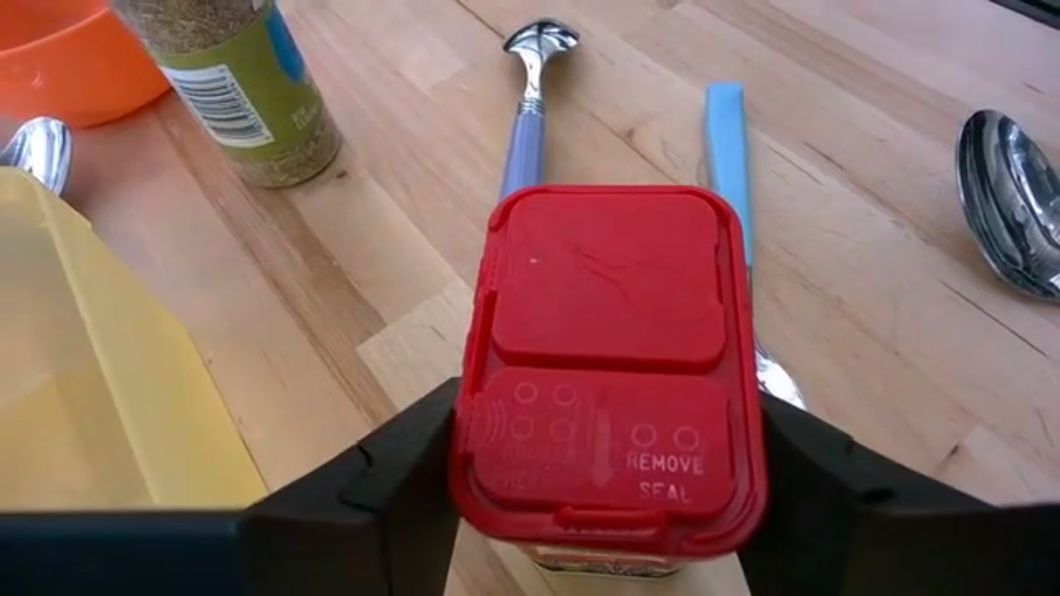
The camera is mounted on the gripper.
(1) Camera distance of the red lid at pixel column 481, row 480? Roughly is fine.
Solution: Around 8 cm.
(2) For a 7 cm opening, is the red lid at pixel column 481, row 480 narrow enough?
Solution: Yes.
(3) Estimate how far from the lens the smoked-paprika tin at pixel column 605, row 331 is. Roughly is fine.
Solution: I'd estimate 9 cm.
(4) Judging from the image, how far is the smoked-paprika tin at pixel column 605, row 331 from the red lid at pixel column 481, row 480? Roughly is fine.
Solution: They're about 3 cm apart.
